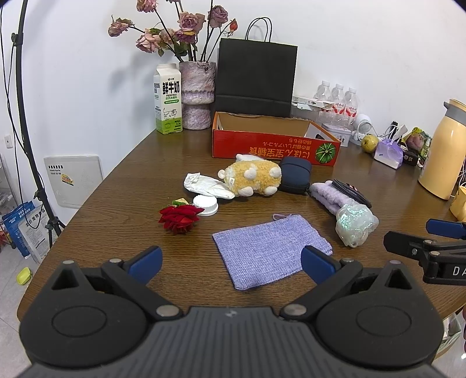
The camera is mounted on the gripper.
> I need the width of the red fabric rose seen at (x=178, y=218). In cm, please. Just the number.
5.4
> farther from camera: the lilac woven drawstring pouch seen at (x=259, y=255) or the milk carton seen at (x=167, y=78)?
milk carton
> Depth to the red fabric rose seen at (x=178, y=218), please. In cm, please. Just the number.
26.5
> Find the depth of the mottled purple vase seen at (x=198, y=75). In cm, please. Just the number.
61.1
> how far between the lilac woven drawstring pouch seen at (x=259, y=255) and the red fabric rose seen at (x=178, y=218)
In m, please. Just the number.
0.111
